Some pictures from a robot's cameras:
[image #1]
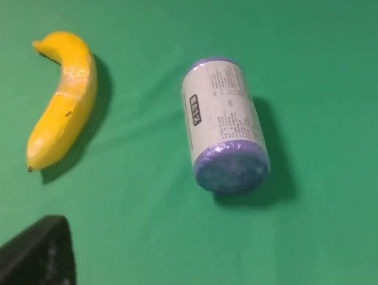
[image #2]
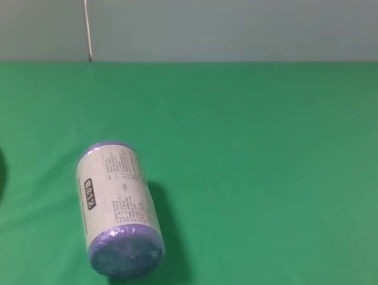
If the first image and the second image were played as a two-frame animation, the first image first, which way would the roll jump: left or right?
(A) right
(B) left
(B)
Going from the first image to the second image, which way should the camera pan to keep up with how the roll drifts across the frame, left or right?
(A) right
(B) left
(B)
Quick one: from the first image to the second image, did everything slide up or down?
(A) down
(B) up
(A)
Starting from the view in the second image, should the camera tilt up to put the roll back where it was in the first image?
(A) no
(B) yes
(A)
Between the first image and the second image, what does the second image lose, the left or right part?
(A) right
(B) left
(B)
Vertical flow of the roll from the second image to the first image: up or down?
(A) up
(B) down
(A)
